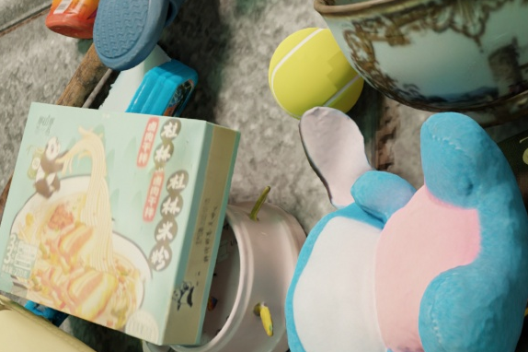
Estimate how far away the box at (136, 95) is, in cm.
73.7
